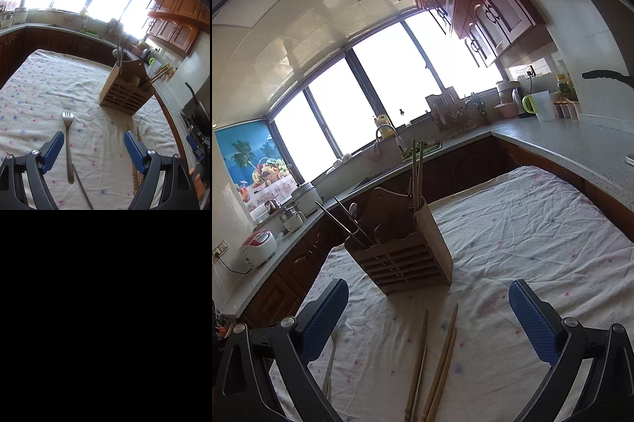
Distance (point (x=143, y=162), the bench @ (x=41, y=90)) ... 300 millimeters
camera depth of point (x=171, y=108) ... 544 millimeters
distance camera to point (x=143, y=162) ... 70 millimeters
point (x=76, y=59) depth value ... 475 millimeters
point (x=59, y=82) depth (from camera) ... 310 millimeters
